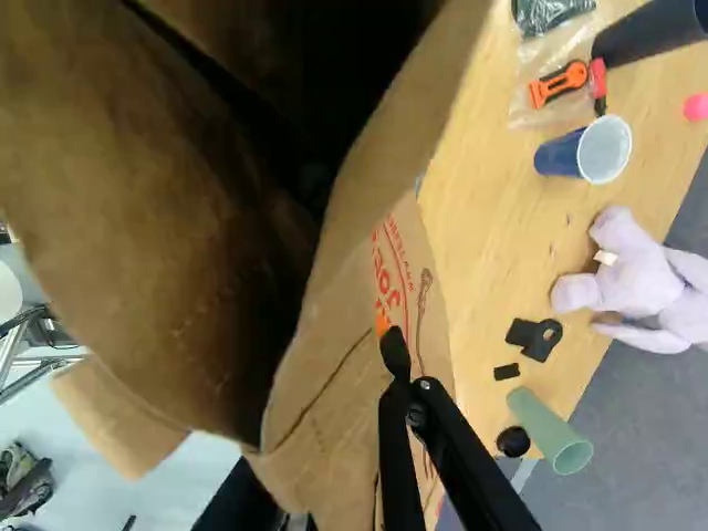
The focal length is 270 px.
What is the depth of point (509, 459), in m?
0.897
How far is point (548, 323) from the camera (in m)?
0.597
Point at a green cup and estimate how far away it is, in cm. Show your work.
Position in the image: (548, 433)
Endpoints: (534, 443), (559, 417)
Span in the image = sqrt((559 - 534)^2 + (443 - 417)^2) = 36 px
True span ≈ 7.7 cm
Depth = focal length * true span / span in the image = 270 * 7.7 / 36 = 57.8 cm
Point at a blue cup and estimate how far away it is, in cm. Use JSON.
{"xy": [575, 151], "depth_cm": 39.2}
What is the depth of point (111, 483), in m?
1.468
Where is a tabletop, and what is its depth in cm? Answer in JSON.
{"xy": [487, 211], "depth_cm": 51.0}
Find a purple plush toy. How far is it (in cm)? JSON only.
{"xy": [636, 278], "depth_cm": 45.8}
